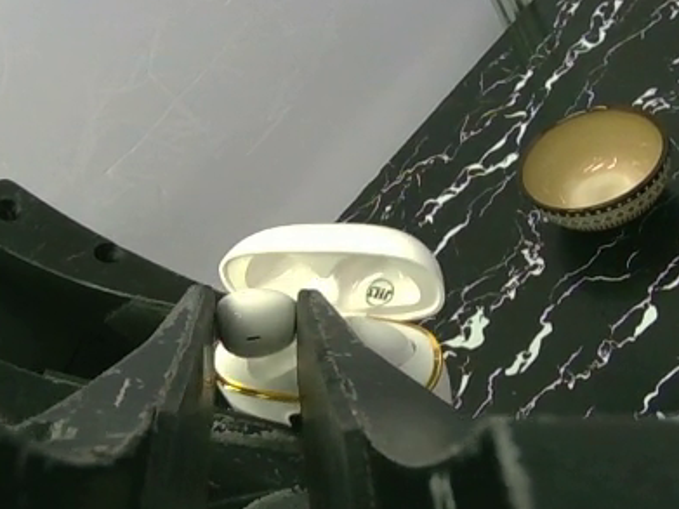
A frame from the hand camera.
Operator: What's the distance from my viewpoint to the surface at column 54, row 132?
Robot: approx. 60.6 cm
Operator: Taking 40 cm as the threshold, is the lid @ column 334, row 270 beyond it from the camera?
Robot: no
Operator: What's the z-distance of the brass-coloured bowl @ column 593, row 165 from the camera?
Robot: approx. 58.6 cm
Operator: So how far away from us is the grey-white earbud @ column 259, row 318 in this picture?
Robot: approx. 14.3 cm
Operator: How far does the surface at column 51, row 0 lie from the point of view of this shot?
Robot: approx. 56.4 cm
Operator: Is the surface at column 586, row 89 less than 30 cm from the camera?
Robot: no
